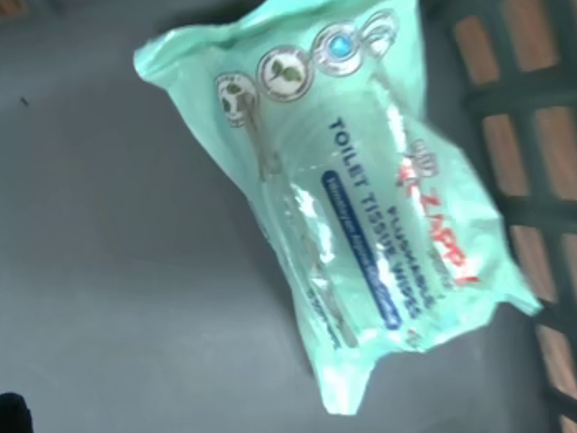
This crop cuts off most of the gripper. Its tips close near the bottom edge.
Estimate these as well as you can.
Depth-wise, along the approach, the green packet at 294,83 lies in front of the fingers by 7.4 cm.
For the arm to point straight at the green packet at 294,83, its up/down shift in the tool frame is 4.6 cm up.
